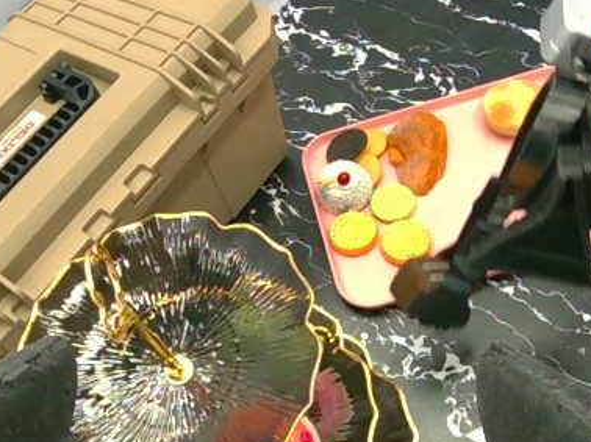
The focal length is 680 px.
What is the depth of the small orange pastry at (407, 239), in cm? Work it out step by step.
True size ≈ 5.0 cm
Endpoints: (381, 250), (429, 231)
Size in pixels = √((429 − 381)² + (250 − 231)²) = 52 px
Depth = focal length × true size / size in pixels = 680 × 5.0 / 52 = 65.4 cm
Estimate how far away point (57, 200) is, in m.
0.500
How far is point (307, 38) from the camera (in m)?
0.836
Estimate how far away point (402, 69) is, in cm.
77.6
